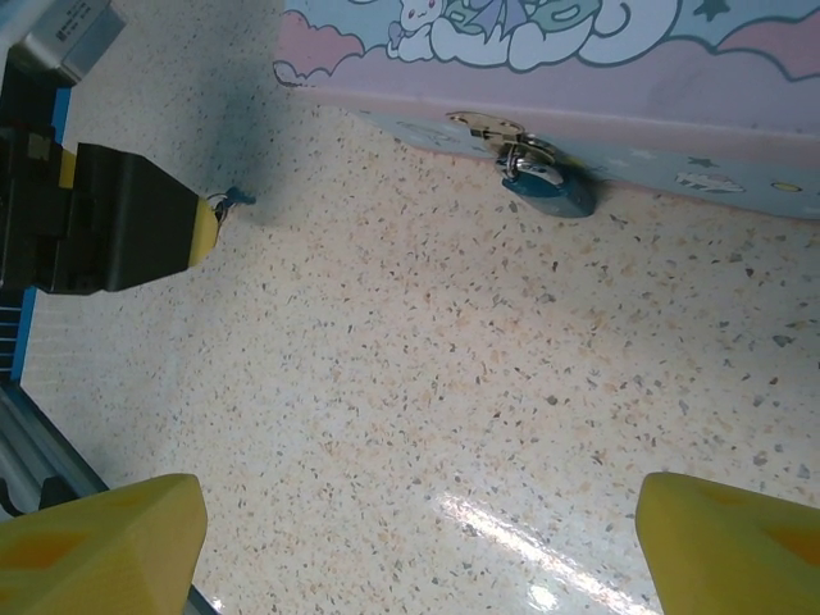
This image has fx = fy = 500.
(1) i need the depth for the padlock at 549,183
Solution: around 15 cm
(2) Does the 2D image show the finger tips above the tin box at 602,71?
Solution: no
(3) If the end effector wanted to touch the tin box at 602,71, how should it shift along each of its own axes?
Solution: right 4 cm, then up 7 cm, then forward 5 cm
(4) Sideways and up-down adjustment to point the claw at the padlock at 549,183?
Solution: right 4 cm, then up 4 cm
